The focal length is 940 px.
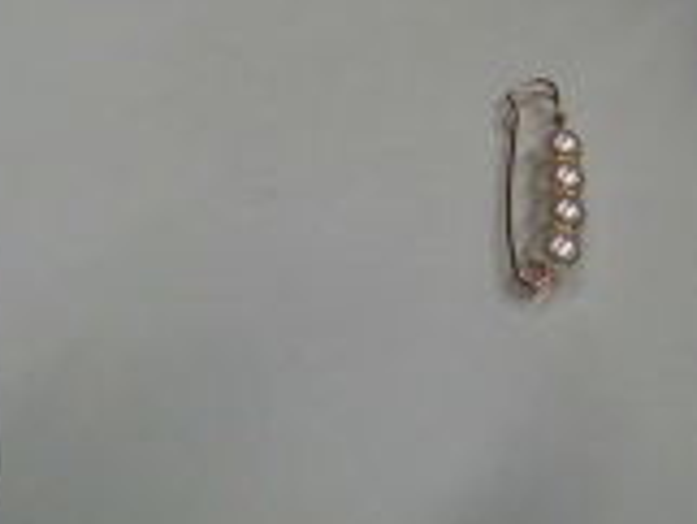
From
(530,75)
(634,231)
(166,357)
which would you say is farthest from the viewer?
(530,75)

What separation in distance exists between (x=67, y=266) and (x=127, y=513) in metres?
0.06

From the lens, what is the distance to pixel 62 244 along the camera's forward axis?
210 millimetres

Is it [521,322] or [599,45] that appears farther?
[599,45]

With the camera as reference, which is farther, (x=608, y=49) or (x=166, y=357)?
(x=608, y=49)

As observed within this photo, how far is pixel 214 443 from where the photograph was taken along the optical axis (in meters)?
0.18

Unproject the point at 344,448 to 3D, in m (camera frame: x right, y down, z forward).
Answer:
(-0.001, 0.037, 0.188)

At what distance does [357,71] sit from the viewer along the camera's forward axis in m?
0.27

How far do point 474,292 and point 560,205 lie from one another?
0.110ft

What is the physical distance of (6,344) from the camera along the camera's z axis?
0.19 meters

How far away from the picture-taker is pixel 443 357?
0.21 metres

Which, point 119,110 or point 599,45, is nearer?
point 119,110

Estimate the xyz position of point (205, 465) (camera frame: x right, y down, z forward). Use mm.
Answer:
(-27, 39, 181)

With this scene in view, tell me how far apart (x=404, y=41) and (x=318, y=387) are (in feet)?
0.41

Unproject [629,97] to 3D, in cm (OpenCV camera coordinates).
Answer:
(8.4, -4.9, 27.9)

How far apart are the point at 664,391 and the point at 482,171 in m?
0.07

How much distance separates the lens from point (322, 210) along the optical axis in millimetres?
229

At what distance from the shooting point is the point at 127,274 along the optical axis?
0.21 meters

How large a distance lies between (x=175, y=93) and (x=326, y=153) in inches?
1.73

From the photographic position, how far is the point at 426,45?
0.28 m

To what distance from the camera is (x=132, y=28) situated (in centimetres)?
26.4

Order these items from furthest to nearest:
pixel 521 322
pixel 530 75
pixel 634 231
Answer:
pixel 530 75
pixel 634 231
pixel 521 322

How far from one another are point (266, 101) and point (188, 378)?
3.55 inches
